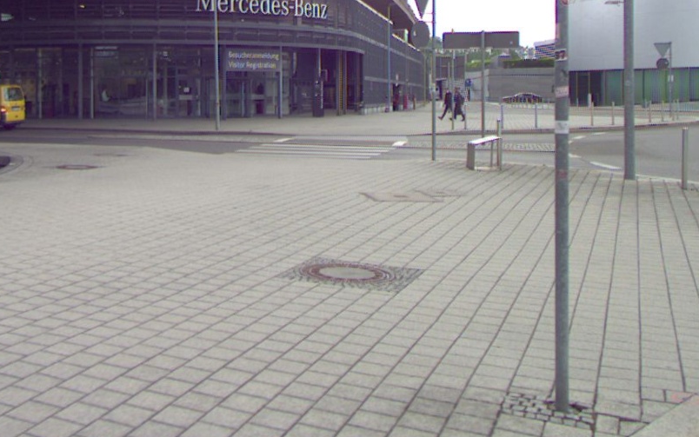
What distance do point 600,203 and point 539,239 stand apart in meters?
2.89

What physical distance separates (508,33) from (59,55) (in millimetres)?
30574

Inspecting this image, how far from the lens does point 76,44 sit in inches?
1783

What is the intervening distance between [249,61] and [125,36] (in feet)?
24.9

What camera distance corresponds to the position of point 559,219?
1039 centimetres

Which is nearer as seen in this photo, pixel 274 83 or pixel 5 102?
pixel 5 102

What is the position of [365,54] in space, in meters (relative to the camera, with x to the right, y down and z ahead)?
(1.03, -10.42, 57.53)

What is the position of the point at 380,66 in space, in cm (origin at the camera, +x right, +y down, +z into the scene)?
(226, -1085, 6466)

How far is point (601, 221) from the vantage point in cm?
1029

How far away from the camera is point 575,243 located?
8862 millimetres

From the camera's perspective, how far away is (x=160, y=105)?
155 ft

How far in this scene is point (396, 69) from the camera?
7455cm

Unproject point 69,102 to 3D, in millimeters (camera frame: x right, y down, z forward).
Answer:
(-17009, -6644, 50411)

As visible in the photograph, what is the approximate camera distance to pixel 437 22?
744 inches

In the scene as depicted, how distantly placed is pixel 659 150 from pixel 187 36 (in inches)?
1188

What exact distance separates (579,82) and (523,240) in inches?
188

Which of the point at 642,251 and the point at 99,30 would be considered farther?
the point at 99,30

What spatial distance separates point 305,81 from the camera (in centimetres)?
5847

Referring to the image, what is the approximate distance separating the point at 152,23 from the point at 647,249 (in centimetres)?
3724

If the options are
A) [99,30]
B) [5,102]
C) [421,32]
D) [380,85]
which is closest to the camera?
[421,32]

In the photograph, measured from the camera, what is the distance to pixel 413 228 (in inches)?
369

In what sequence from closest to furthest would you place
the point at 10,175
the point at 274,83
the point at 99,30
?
1. the point at 10,175
2. the point at 99,30
3. the point at 274,83

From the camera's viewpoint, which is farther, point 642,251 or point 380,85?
point 380,85
